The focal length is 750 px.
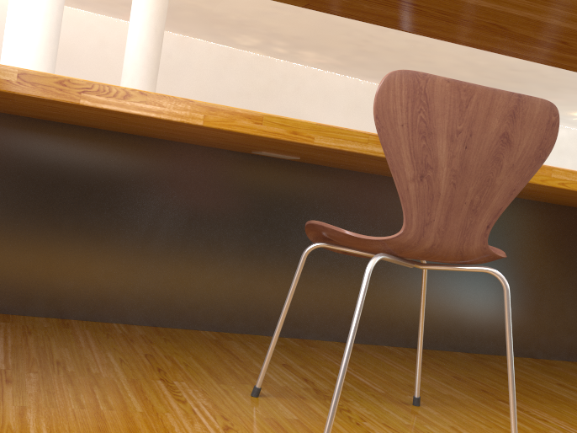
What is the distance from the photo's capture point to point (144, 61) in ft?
28.5

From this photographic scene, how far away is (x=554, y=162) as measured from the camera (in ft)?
42.9

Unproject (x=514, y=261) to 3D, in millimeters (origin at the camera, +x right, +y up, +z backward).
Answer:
(791, -157, -2670)

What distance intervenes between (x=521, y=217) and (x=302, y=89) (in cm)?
887

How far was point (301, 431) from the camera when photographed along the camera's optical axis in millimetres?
1446

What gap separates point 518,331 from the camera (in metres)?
2.70

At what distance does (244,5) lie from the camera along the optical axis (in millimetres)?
8741

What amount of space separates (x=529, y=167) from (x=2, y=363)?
3.77 ft

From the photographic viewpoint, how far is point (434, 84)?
1.32m

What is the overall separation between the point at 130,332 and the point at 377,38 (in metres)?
7.76

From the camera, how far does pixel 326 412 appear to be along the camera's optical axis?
5.27 feet

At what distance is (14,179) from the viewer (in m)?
2.04

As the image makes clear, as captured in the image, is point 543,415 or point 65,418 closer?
point 65,418

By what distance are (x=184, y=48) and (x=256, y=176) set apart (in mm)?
8716

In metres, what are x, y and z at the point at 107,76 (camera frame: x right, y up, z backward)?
(-2.52, 1.95, -10.24)

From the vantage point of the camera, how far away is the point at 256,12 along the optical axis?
8.94 metres

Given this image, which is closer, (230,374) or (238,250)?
(230,374)

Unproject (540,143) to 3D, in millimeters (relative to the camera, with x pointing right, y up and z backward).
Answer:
(473, 137, -1431)

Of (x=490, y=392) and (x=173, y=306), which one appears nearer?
(x=490, y=392)

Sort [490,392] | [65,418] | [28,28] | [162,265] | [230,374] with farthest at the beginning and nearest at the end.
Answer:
[28,28]
[162,265]
[490,392]
[230,374]
[65,418]

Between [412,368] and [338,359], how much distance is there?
8.8 inches

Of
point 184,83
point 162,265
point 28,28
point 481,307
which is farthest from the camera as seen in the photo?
point 184,83

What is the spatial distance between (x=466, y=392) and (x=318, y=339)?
1.84 feet
